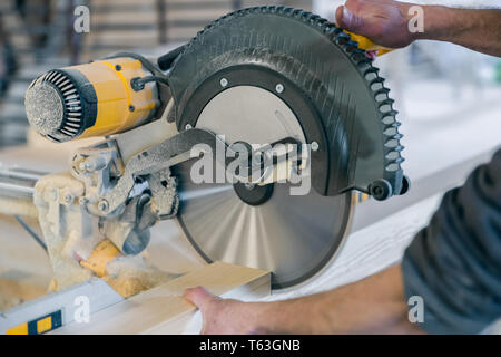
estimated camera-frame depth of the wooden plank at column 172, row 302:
138 centimetres
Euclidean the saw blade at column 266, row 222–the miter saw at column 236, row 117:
19 centimetres
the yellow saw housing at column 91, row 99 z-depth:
138 centimetres
